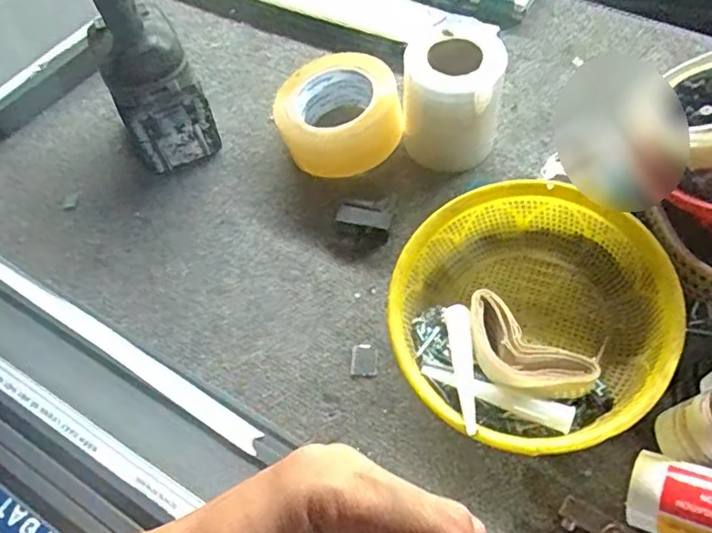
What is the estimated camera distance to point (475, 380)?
0.411 meters

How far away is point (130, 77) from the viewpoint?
500 millimetres

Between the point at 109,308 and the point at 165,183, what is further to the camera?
the point at 165,183

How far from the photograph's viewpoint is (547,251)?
1.555 feet

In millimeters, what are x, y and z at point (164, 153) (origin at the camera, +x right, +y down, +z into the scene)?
(-182, -107, 557)

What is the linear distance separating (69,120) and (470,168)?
16.75 inches

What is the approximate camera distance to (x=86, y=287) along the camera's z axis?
20.43 inches

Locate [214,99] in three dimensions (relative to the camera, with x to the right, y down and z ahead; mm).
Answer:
(-155, -184, 643)

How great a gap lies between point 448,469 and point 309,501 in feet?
0.894

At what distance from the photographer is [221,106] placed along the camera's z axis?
629mm

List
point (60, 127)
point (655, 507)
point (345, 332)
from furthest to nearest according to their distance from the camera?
point (60, 127)
point (345, 332)
point (655, 507)

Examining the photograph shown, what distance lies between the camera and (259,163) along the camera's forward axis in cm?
58.8

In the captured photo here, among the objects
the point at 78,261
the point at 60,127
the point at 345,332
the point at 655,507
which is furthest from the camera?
the point at 60,127

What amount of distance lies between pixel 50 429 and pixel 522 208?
0.399m

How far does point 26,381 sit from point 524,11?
0.626 metres

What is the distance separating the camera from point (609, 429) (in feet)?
1.208

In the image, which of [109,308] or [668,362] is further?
[109,308]

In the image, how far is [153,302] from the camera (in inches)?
19.95

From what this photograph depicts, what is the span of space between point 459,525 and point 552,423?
24.1 centimetres

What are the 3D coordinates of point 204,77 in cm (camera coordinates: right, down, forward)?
(-17.2, -21.4, 66.2)

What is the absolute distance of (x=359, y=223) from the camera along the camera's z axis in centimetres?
52.4

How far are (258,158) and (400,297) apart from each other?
0.241 meters

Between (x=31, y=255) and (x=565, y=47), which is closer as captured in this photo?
(x=31, y=255)
